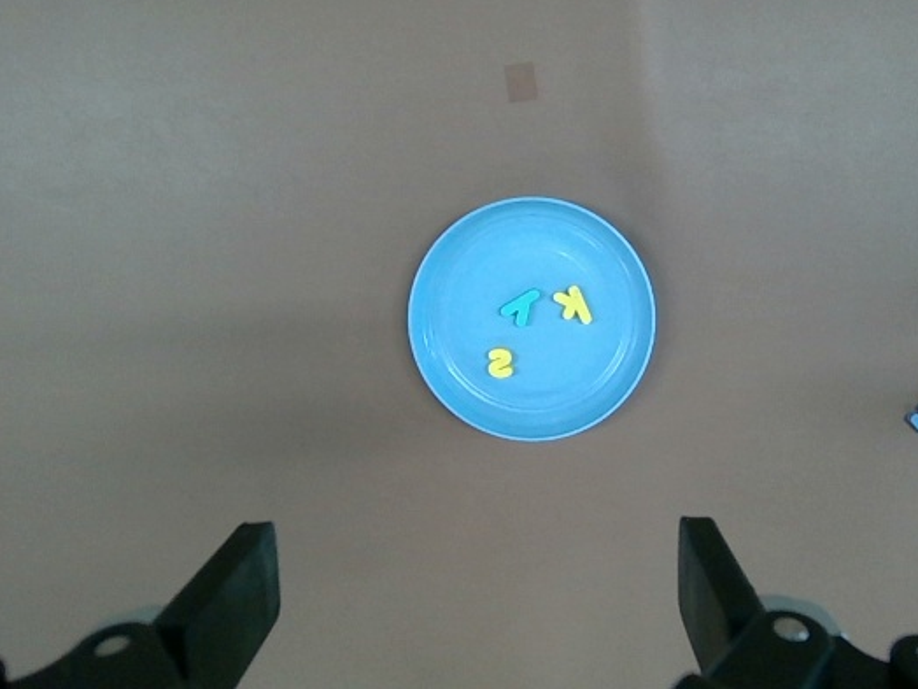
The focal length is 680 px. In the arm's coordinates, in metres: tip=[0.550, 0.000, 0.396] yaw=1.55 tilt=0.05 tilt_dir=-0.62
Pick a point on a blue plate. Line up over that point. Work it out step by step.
Blue plate: pixel (535, 319)
Spot straight below the gripper: (525, 289)
Gap right in the image ≈ 0.008 m
Gap up in the image ≈ -0.026 m
Image right, in the arm's axes = (cos(yaw), sin(yaw)) = (cos(1.55), sin(1.55)) = (0.021, 1.000)
Image up, in the arm's axes = (-sin(yaw), cos(yaw)) = (-1.000, 0.021)
Move = gap right * image right + gap up * image up = 0.008 * (0.021, 1.000) + (-0.026) * (-1.000, 0.021) = (0.026, 0.007) m
Goal = tip + move = (0.550, 0.000) + (0.026, 0.007) = (0.576, 0.007) m
Length of the move = sqrt(0.026^2 + 0.007^2) = 0.027 m
Lined up before moving (within 0.02 m)? 0.027 >= 0.02, so no
